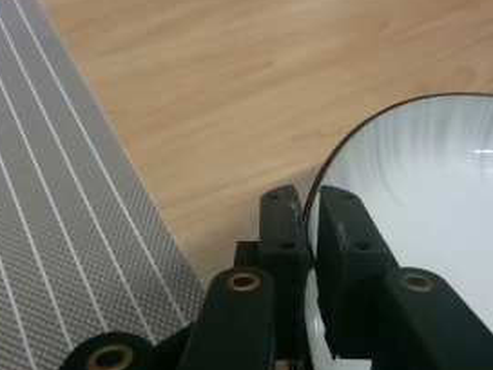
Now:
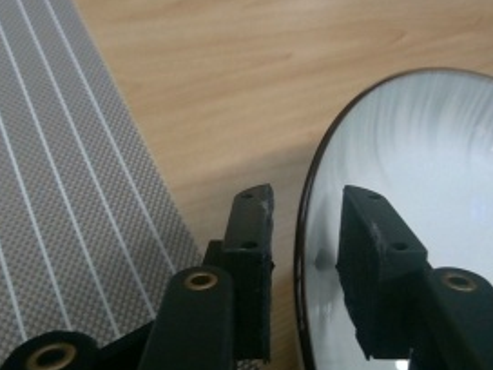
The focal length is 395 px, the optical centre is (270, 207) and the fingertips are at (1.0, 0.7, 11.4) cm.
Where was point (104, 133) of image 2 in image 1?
[94, 161]
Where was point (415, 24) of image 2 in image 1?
[400, 12]
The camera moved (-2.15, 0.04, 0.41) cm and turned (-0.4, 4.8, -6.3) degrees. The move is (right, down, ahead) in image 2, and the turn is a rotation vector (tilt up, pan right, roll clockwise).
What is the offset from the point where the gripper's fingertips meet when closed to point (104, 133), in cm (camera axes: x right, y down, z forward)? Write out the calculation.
Match in image 1: (94, 161)
Lens distortion: small
With the camera's turn undone = (94, 161) rotated by (0.4, -4.8, 6.3) degrees = (59, 134)
Shift in x = 59 - 104 = -45 px
Pixels from centre = 59 - 270 = -211 px
Depth = (focal length * move right - pixels from centre * move ahead) / shift = (395 * (-2.15) - (-211) * 0.41) / (-45) = (-849.25 - (-86.51)) / (-45) = -762.74 / (-45) = 16.9 cm
Right of the camera = (x - centre x) * depth / focal length = (104 - 270) * 16.9 / 395 = -7.1 cm
Down from the camera = (y - centre y) * depth / focal length = (133 - 207) * 16.9 / 395 = -3.2 cm
From the fingertips = (right, down, depth) - fingertips = (-7.1, -3.2, 16.9) - (1.0, 0.7, 11.4) = (-8.1, -3.9, 5.5) cm
Would the fingertips close on that exact spot? no
